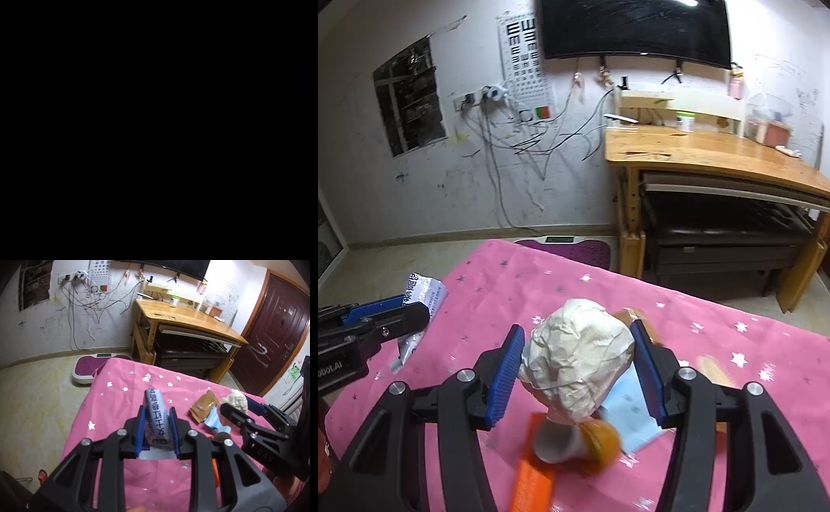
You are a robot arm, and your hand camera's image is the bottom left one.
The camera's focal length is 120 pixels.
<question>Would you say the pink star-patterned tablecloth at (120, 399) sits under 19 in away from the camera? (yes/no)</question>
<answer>yes</answer>
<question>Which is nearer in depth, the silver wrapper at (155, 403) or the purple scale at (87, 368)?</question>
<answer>silver wrapper</answer>
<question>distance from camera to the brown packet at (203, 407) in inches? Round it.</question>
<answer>9</answer>
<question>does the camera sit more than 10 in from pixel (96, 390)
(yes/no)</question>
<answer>no</answer>
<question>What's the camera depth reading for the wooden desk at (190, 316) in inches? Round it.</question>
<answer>33</answer>
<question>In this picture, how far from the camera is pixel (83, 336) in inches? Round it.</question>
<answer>45</answer>
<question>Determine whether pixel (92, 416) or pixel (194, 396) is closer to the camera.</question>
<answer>pixel (92, 416)</answer>
